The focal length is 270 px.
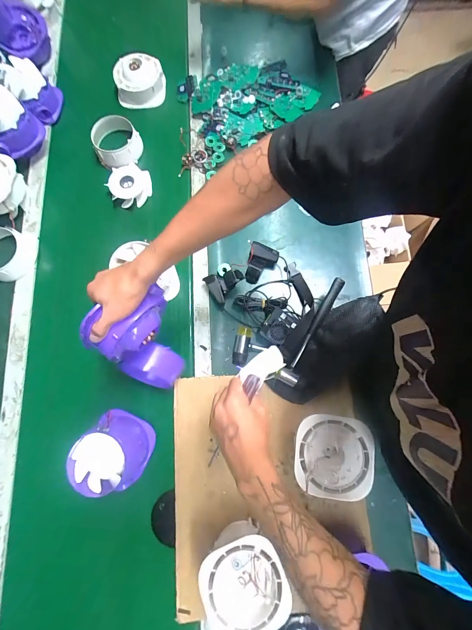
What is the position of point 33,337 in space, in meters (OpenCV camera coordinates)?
(-0.642, 0.072, 0.849)

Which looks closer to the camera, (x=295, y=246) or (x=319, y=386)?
(x=319, y=386)

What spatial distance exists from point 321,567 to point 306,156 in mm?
395

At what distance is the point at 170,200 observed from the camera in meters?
0.80

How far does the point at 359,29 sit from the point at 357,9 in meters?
0.05

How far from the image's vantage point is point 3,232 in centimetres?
65.4

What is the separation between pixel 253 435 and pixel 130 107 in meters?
0.95

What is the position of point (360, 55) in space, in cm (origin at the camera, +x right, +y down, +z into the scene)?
(38.3, -80.0, 82.6)

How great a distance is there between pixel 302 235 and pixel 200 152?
1.133ft

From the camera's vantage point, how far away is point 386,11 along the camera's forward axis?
2.534 ft

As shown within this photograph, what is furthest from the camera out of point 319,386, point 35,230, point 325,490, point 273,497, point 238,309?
point 35,230

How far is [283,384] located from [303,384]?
0.142 feet

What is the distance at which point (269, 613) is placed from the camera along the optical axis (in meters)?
0.44

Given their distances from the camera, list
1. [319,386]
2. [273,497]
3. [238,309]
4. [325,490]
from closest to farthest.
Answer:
[273,497], [325,490], [319,386], [238,309]

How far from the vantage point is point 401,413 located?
34.1 cm

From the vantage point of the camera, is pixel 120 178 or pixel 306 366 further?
pixel 120 178

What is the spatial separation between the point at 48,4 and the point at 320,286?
3.662 ft

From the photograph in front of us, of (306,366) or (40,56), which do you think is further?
(40,56)

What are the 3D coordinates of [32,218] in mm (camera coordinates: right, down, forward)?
(-545, -259, 719)

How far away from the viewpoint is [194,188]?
2.379 ft

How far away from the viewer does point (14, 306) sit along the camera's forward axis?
0.67 meters

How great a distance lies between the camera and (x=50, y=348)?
896mm

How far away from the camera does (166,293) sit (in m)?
0.64
